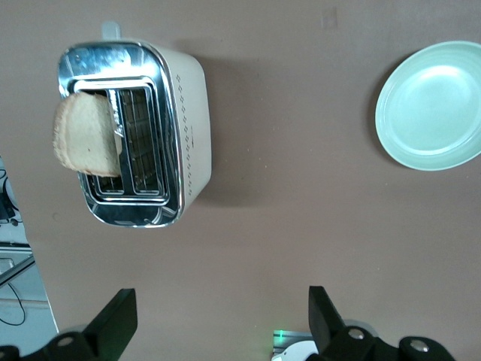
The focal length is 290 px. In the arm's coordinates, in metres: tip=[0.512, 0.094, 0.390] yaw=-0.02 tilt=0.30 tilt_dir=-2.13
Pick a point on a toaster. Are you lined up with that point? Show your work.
Toaster: at (152, 86)
Spot straight below the gripper: (270, 144)
Offset right in the picture ≈ -0.131 m
Offset up in the picture ≈ 0.109 m
Picture right, in the arm's axes = (cos(yaw), sin(yaw)) = (cos(-0.02), sin(-0.02)) = (1.000, -0.020)
Picture up, in the arm's axes = (-sin(yaw), cos(yaw)) = (0.020, 1.000)
Move = offset right × picture right + offset up × picture up = -0.131 × (1.000, -0.020) + 0.109 × (0.020, 1.000) = (-0.129, 0.112) m
Goal = tip + move = (0.512, 0.094) + (-0.129, 0.112) = (0.383, 0.206) m
Distance to move = √((-0.129)² + 0.112²) = 0.171 m
Lined up (within 0.02 m)? 0.171 ≥ 0.02, so no
